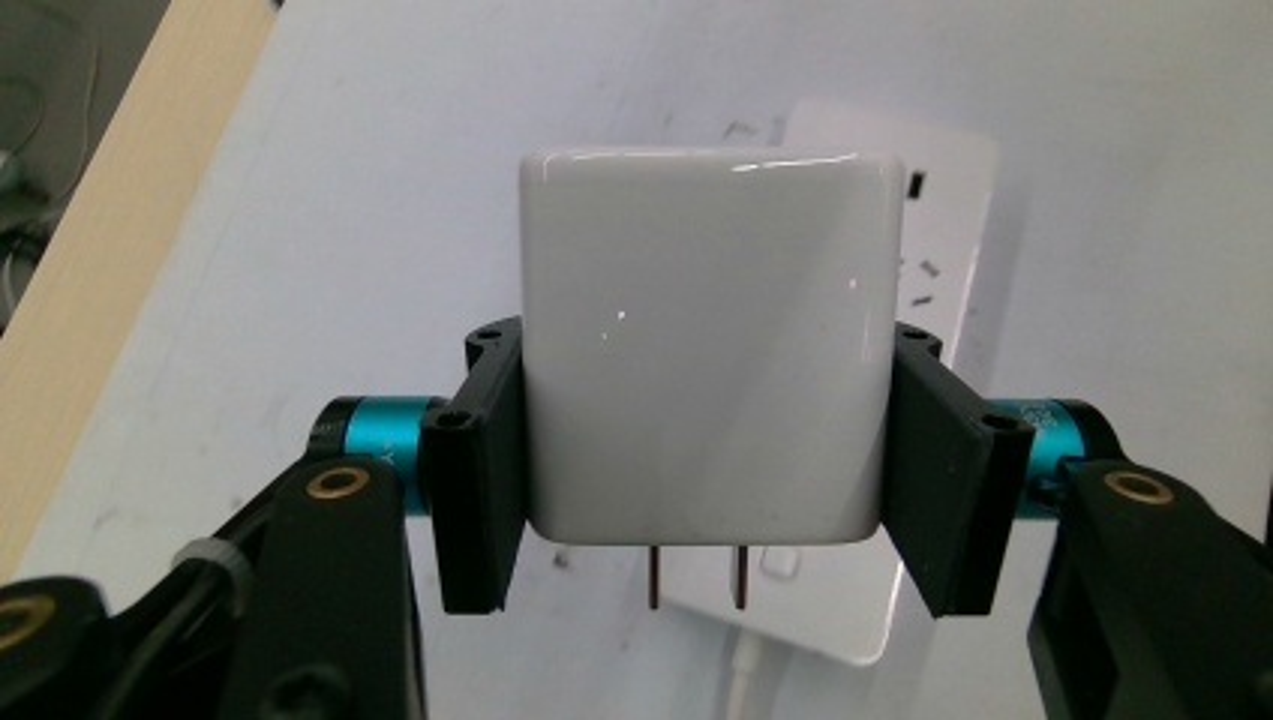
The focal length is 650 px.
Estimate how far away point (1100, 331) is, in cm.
27.2
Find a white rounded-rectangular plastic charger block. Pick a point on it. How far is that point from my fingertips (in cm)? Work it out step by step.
Where the fingertips would meet: pixel (695, 371), depth ~ 11.2 cm
White rounded-rectangular plastic charger block: pixel (710, 256), depth ~ 8.7 cm
Forward = object depth - fingertip depth = 8.7 - 11.2 = -2.5 cm
Right of the fingertips ~ 0.0 cm
Down from the fingertips ~ -1.6 cm
Straight-line distance = sqrt(forward**2 + right**2 + down**2) = sqrt((-2.5)**2 + 0.0**2 + (-1.6)**2) = 3.0 cm
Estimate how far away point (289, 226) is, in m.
0.33
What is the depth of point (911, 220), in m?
0.26
